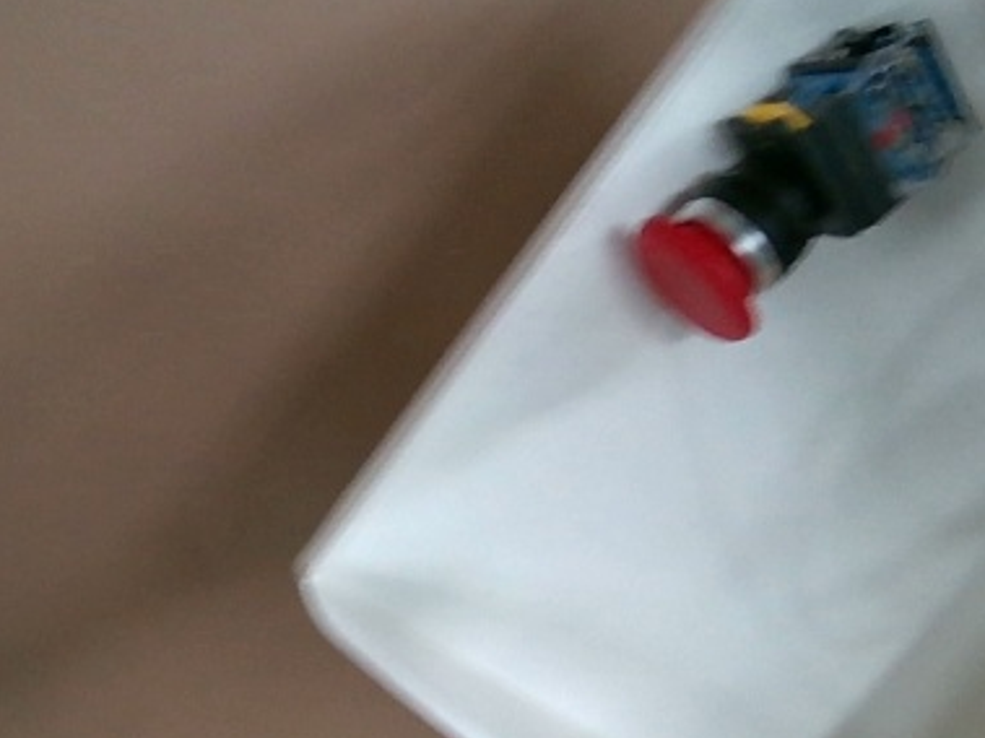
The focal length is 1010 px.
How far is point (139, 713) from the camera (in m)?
0.452
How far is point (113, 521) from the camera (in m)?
0.410
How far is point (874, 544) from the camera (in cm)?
31.8
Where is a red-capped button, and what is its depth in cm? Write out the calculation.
Location: (692, 268)
Edges: (647, 223), (751, 328)
Apparent size = sqrt((751 - 647)^2 + (328 - 223)^2) = 148 px
Actual size: about 3.6 cm
Depth = focal length * actual size / apparent size = 1010 * 3.6 / 148 = 24.6 cm
